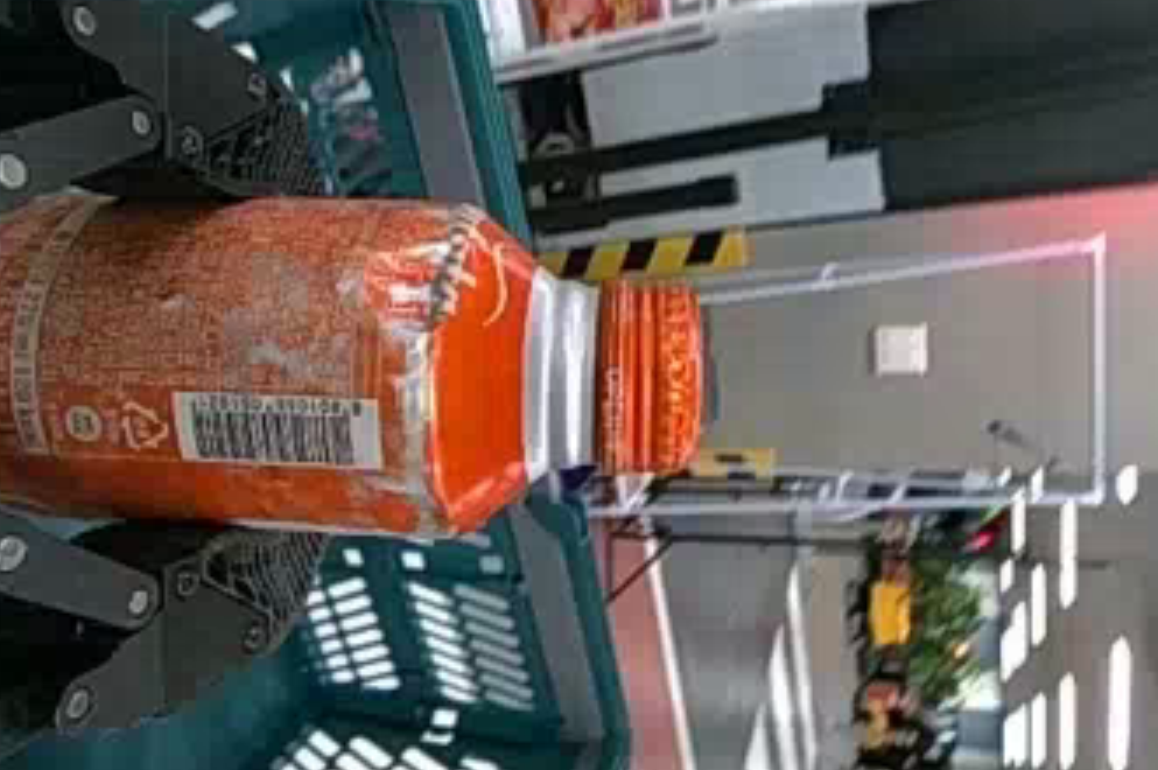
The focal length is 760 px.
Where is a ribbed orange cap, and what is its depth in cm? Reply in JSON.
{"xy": [652, 376], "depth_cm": 14.3}
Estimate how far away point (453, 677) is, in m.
0.48
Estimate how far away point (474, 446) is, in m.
0.13
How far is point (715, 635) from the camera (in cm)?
432.5
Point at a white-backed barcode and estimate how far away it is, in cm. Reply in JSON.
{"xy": [278, 432], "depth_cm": 12.4}
